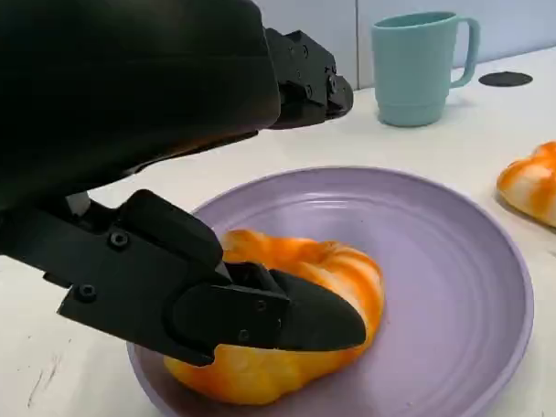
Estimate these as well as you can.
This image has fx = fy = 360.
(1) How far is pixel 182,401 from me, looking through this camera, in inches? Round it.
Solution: Close to 6 in.
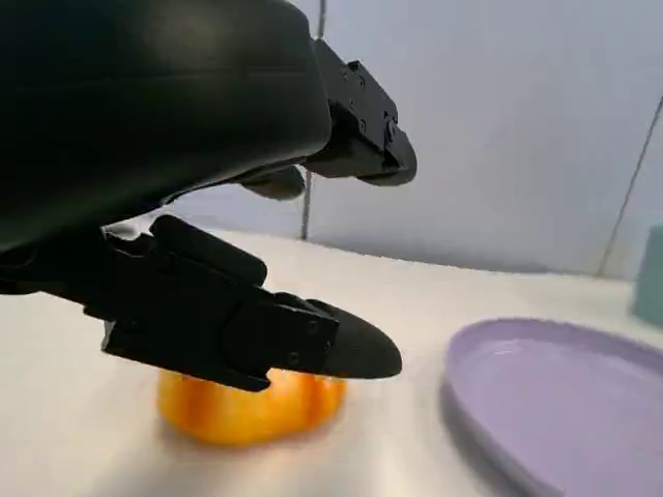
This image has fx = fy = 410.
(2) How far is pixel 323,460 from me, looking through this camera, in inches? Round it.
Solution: Close to 8 in.
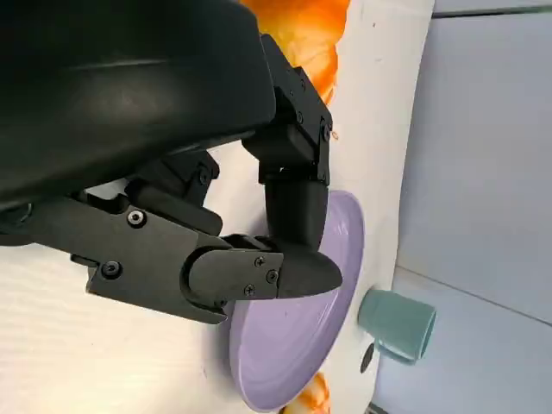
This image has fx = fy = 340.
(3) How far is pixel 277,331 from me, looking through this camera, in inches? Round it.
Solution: Close to 12 in.
